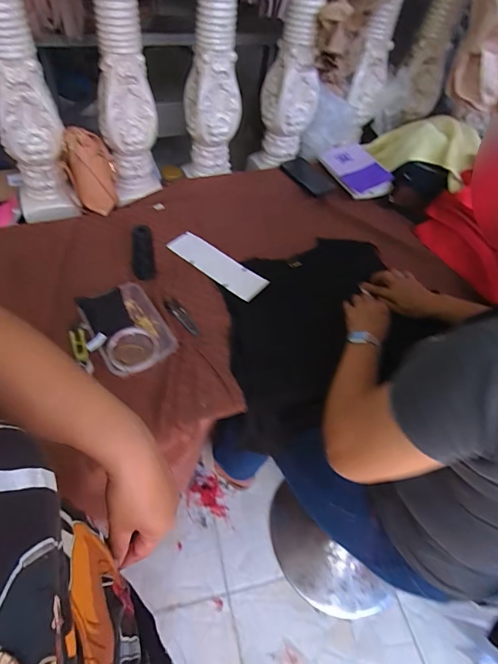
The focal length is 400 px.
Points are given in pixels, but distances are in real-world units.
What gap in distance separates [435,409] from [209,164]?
773 mm

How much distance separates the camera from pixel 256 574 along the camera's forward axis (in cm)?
108.9

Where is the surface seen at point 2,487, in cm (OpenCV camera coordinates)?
(-12.5, 7.8, 19.8)

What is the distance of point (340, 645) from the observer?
3.371ft

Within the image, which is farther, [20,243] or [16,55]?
[20,243]

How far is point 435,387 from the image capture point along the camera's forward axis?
438mm

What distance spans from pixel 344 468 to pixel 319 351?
0.279m

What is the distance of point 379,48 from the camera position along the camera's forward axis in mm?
918

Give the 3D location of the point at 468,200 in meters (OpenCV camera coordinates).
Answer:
(0.478, -0.290, 0.886)

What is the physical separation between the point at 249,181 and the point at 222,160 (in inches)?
3.36

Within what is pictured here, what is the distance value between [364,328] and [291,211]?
15.76 inches

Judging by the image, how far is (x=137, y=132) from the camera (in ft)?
2.699

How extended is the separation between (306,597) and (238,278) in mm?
850

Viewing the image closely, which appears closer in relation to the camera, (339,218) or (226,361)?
(226,361)

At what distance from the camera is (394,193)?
1.004 metres

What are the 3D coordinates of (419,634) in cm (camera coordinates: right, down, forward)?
(40.4, 72.1, 102.9)

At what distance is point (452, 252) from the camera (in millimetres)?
895

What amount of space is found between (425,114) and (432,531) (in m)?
0.981

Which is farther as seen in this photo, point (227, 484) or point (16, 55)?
point (227, 484)

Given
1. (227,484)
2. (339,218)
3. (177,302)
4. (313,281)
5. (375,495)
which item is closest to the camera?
(375,495)

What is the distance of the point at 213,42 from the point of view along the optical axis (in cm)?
75.8

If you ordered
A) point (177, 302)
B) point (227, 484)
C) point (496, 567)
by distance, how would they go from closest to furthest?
point (496, 567)
point (177, 302)
point (227, 484)

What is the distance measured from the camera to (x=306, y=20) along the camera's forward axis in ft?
2.723
